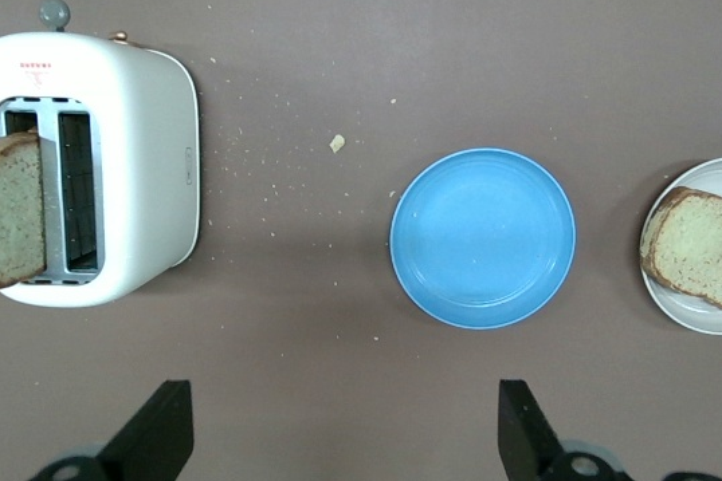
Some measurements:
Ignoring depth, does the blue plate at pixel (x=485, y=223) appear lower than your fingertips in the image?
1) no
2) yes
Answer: 1
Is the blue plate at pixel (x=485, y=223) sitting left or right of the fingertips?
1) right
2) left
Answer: 1
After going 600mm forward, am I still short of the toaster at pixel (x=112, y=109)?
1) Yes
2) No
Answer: 2
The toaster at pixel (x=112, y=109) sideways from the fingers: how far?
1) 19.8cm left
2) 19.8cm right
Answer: 1
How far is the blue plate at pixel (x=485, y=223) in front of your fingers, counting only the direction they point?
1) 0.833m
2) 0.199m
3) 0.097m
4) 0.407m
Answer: 4
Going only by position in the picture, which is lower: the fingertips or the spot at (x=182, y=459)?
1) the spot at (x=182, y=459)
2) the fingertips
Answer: 1
